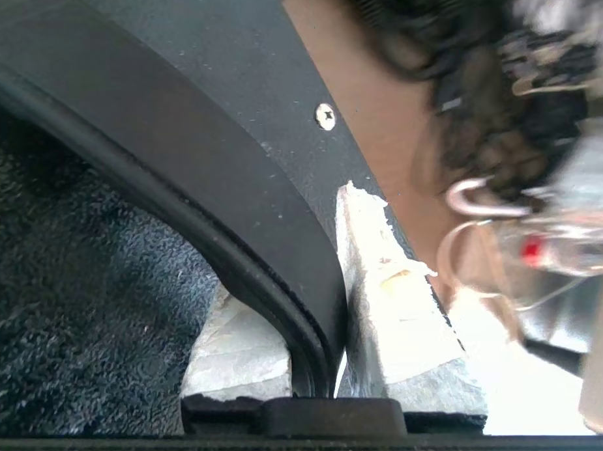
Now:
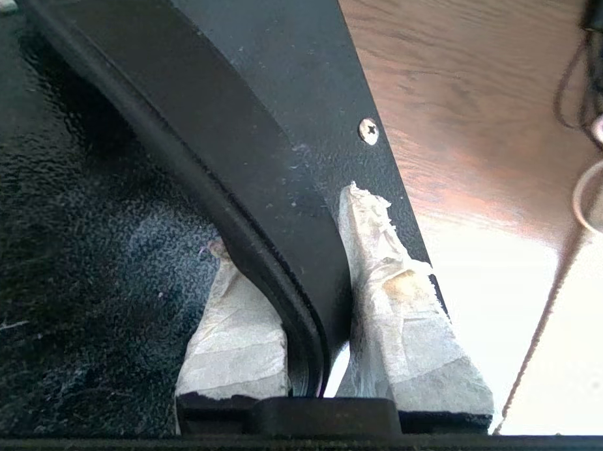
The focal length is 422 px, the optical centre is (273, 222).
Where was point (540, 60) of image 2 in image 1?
[397, 135]
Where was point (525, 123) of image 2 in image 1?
[390, 190]
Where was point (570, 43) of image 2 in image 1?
[418, 122]
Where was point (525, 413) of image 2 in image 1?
out of view
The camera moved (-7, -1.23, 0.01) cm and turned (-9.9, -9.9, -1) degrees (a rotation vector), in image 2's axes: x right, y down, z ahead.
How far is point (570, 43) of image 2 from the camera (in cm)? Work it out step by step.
Same point in image 1: (418, 122)
Lens distortion: small
Corrected for the turn = (418, 122) rotated by (9.9, 9.9, 1) degrees = (521, 32)
Parallax in x = 521 − 570 = -49 px
Pixels from centre = 521 − 273 = 248 px
Depth = (focal length × move right − pixels from centre × move ahead) / parallax = (422 × (-7) − 248 × 0.01) / (-49) = (-2954 − 2.48) / (-49) = -2956.48 / (-49) = 60.3 cm
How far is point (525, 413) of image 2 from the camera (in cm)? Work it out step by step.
Same point in image 1: out of view, so can't triangulate
Estimated depth ≈ 75.8 cm
